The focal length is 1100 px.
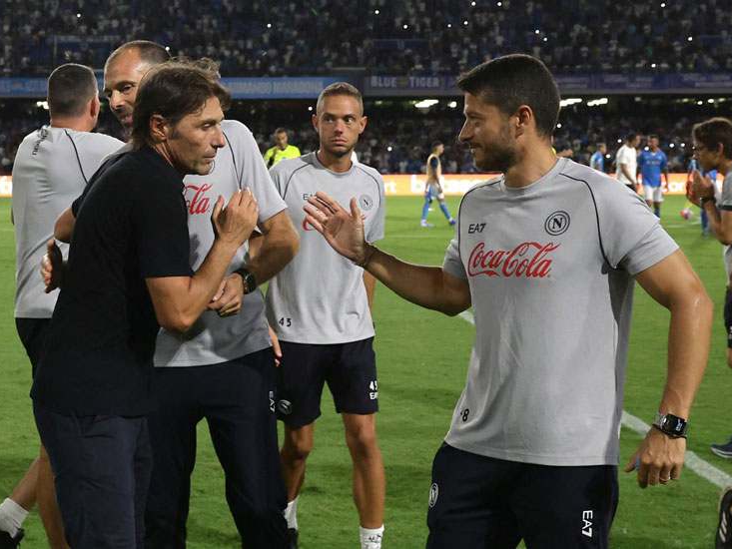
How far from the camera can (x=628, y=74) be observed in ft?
160

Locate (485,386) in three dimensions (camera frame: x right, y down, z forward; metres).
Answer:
(0.36, 0.34, 3.34)

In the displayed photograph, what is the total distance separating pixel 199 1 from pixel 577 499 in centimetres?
5239

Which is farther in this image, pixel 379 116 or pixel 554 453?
pixel 379 116

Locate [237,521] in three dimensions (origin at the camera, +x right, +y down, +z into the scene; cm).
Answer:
(-47, 90, 403)

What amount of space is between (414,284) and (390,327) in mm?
7960

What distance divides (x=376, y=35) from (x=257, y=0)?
19.7ft

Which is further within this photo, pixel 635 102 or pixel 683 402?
pixel 635 102

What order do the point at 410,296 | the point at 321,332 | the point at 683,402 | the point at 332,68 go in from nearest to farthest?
1. the point at 683,402
2. the point at 410,296
3. the point at 321,332
4. the point at 332,68

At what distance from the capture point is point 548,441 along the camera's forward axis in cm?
319

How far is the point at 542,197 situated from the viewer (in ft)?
10.7

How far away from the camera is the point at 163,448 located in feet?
13.2

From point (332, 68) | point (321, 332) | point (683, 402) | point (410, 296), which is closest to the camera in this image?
point (683, 402)

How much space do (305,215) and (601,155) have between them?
2301 centimetres

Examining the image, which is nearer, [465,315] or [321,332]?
[321,332]

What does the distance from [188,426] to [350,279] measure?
1.53 meters

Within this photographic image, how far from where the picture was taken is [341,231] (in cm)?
376

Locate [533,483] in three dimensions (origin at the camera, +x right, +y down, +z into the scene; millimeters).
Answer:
(488, 609, 3213)

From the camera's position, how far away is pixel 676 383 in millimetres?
3019

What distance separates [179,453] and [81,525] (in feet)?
3.03

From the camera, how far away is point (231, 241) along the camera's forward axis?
3.33 m

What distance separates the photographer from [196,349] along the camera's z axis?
4.04 meters

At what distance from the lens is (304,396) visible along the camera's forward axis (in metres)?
5.24
